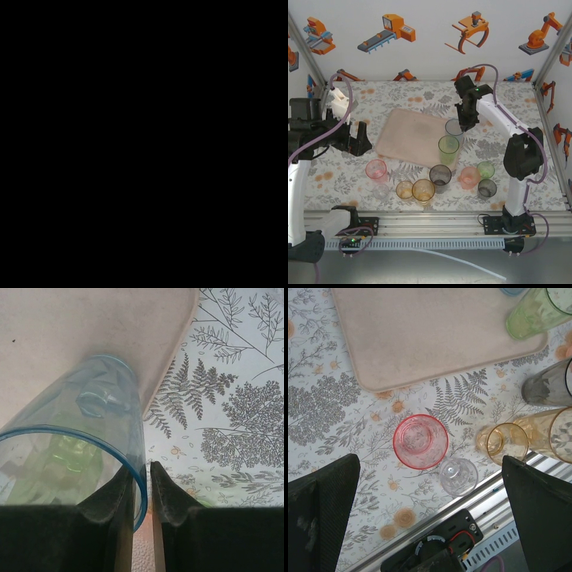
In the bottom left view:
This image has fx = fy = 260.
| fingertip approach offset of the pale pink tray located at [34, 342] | 0.118 metres |
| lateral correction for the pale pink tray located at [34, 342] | left |
